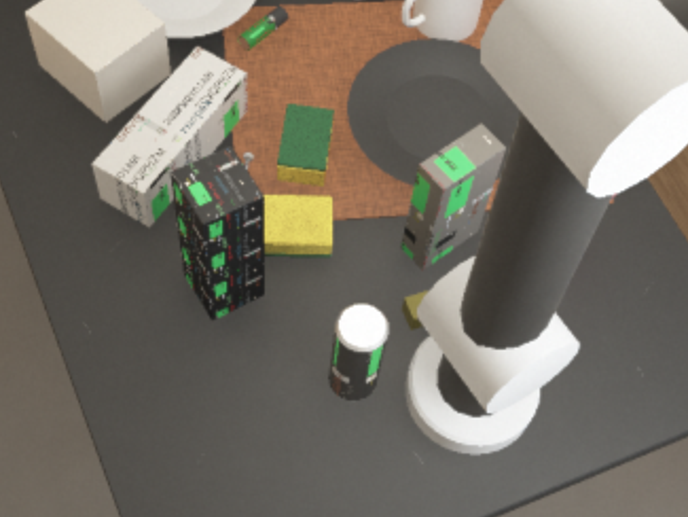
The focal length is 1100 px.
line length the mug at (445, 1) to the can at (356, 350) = 0.52m.
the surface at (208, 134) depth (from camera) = 1.29m.
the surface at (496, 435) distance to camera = 1.13m.
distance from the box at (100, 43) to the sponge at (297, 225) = 0.31m.
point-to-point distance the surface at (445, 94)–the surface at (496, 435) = 0.46m.
